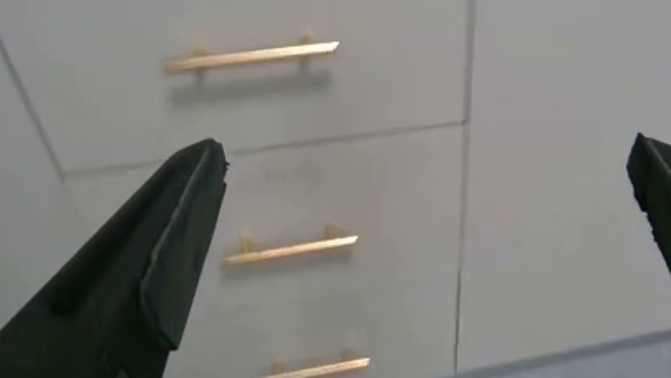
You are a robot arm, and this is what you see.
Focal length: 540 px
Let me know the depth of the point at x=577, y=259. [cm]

76.3 centimeters

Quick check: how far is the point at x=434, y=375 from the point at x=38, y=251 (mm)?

604 millimeters

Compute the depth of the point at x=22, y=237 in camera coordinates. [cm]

59.3 centimeters

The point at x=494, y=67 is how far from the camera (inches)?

21.6 inches

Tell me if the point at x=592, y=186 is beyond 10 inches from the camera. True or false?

true

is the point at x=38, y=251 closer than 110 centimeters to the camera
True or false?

true

